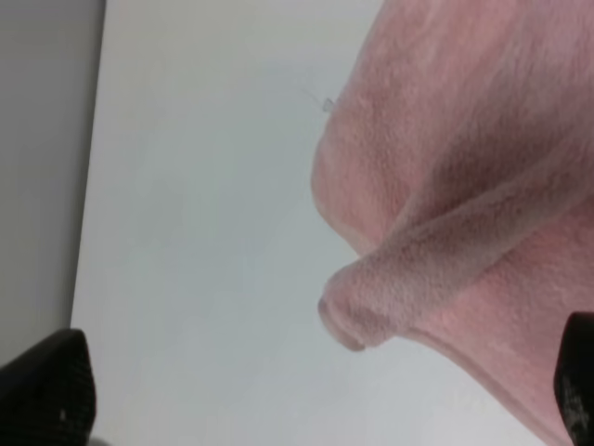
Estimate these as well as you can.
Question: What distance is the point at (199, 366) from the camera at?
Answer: 328 millimetres.

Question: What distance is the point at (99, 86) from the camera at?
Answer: 400 millimetres.

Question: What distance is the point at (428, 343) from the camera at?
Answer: 241 millimetres.

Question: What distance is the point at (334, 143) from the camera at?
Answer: 269 millimetres.

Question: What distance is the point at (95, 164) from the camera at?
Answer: 403 millimetres.

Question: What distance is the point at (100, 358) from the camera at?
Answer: 396 millimetres.

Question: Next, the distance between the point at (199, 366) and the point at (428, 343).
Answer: 145 millimetres.

